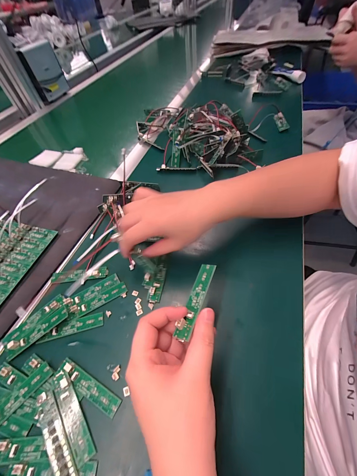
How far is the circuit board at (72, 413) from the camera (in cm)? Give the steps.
Opposite edges: (58, 371), (87, 461)
True size ≈ 9.7 cm
Apparent size = √((87 − 58)² + (461 − 371)²) = 95 px
Focal length ≈ 210 px
Distance from the camera = focal length × true size / apparent size = 210 × 9.7 / 95 = 21.4 cm
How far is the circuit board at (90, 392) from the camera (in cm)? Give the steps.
Opposite edges: (60, 367), (117, 411)
True size ≈ 7.9 cm
Apparent size = √((117 − 60)² + (411 − 367)²) = 72 px
Distance from the camera = focal length × true size / apparent size = 210 × 7.9 / 72 = 23.0 cm
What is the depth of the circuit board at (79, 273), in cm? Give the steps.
Opposite edges: (50, 279), (108, 271)
True size ≈ 8.7 cm
Apparent size = √((108 − 50)² + (279 − 271)²) = 59 px
Distance from the camera = focal length × true size / apparent size = 210 × 8.7 / 59 = 31.0 cm
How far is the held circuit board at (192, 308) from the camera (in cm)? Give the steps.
Opposite edges: (208, 264), (179, 341)
True size ≈ 8.3 cm
Apparent size = √((208 − 179)² + (341 − 264)²) = 82 px
Distance from the camera = focal length × true size / apparent size = 210 × 8.3 / 82 = 21.3 cm
